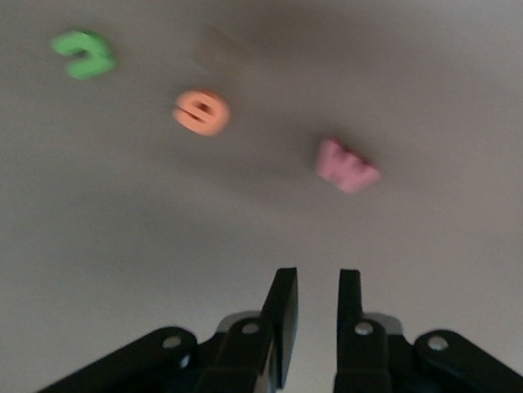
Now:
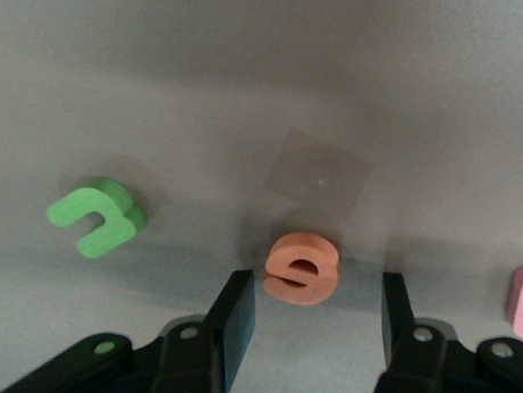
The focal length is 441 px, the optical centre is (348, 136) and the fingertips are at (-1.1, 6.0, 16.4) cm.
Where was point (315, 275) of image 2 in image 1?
[210, 116]
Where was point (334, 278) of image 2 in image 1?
[222, 121]
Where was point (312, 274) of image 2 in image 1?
[209, 115]
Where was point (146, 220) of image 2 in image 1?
[115, 63]
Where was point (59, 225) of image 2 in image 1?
[58, 52]
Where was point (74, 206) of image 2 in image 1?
[71, 42]
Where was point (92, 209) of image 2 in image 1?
[83, 46]
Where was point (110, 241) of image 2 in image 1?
[91, 70]
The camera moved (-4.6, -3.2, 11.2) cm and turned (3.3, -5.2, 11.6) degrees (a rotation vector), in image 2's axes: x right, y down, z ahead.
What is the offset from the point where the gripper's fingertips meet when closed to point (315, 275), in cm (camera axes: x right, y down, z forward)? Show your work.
Same point in image 1: (210, 116)
Lens distortion: small
With the camera's turn undone = (210, 116) rotated by (-3.3, 5.2, -11.6) degrees = (254, 165)
Disparity in y = 165 - 275 = -110 px
Pixels from centre = 165 - 136 = 29 px
Depth = (focal length * move down - pixels from centre * move ahead) / disparity = (441 * (-3.2) - 29 * 11.2) / (-110) = (-1411.2 - 324.8) / (-110) = -1736 / (-110) = 15.8 cm
Right of the camera = (x - centre x) * depth / focal length = (315 - 348) * 15.8 / 441 = -1.2 cm
Down from the camera = (y - centre y) * depth / focal length = (275 - 136) * 15.8 / 441 = 5.0 cm
From the fingertips = (right, down, depth) - fingertips = (-1.2, 5.0, 15.8) - (-1.1, 6.0, 16.4) = (-0.1, -1.0, -0.6) cm
Would closing now pinch that exact spot? maybe
